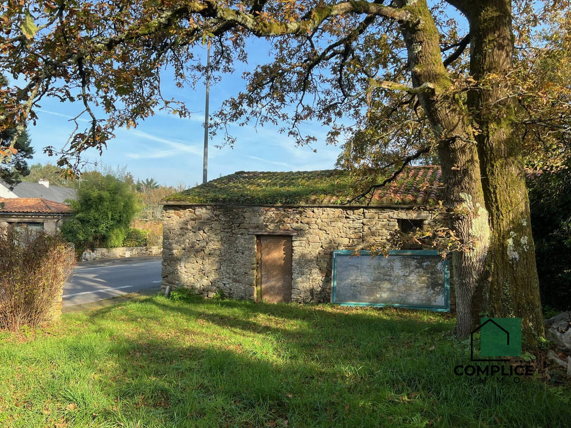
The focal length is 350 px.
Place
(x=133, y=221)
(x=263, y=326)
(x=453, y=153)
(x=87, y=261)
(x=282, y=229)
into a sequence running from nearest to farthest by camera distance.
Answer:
1. (x=453, y=153)
2. (x=263, y=326)
3. (x=282, y=229)
4. (x=87, y=261)
5. (x=133, y=221)

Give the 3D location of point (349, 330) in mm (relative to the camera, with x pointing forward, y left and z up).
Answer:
(6668, -1206, -2205)

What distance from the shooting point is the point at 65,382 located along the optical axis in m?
4.22

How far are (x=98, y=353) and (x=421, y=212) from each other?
7.69 m

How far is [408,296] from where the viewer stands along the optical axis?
9156mm

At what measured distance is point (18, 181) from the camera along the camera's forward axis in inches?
763

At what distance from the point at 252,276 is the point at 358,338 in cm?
497

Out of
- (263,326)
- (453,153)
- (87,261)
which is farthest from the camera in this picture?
(87,261)

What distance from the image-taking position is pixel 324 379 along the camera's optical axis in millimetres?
4352

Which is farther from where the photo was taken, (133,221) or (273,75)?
(133,221)

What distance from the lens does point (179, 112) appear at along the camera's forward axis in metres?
5.52

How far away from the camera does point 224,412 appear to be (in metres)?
3.66

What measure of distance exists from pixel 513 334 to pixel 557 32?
294 inches

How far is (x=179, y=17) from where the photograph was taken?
4906mm

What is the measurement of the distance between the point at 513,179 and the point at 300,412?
159 inches

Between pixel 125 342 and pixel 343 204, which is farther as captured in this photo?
pixel 343 204

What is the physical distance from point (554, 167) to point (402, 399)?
6118 mm

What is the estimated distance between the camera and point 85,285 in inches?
526

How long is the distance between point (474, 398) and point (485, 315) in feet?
4.47

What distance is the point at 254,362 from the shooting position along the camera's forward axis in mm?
4820

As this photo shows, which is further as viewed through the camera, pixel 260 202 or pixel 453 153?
pixel 260 202

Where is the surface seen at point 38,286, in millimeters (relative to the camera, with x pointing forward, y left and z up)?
(6824, 4755, -1399)

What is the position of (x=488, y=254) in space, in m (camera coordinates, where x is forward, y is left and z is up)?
(4.70, -2.69, -0.54)
